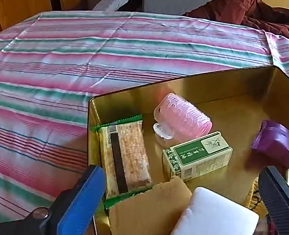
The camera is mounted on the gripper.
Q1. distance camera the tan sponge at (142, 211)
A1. 171 millimeters

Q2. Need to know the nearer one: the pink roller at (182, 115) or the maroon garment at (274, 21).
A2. the pink roller

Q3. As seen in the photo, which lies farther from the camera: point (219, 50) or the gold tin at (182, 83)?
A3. point (219, 50)

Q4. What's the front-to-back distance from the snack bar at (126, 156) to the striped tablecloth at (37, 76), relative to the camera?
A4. 168 millimeters

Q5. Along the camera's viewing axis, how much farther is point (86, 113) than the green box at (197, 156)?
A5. 107 millimeters

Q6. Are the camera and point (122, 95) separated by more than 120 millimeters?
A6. yep

